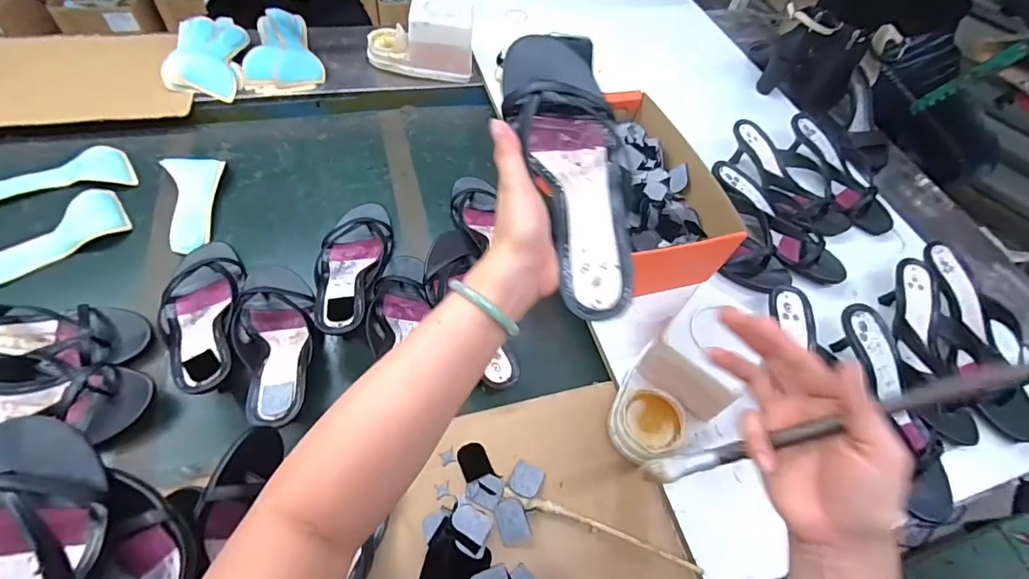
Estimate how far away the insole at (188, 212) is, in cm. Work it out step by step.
Endpoints: (186, 158), (186, 254)
Physical span ≈ 13.8 cm
Apparent span = 254 − 158 = 96 px
Focal length ≈ 460 px
Depth = focal length × physical span ÷ apparent span = 460 × 13.8 ÷ 96 = 66.1 cm
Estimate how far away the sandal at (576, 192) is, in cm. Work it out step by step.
Endpoints: (533, 34), (617, 316)
Physical span ≈ 23.9 cm
Apparent span = √((617 − 533)² + (316 − 34)²) = 294 px
Depth = focal length × physical span ÷ apparent span = 460 × 23.9 ÷ 294 = 37.4 cm
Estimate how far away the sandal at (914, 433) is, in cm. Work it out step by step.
Endpoints: (861, 303), (941, 523)
Physical span ≈ 27.9 cm
Apparent span = √((941 − 861)² + (523 − 303)²) = 234 px
Depth = focal length × physical span ÷ apparent span = 460 × 27.9 ÷ 234 = 54.8 cm
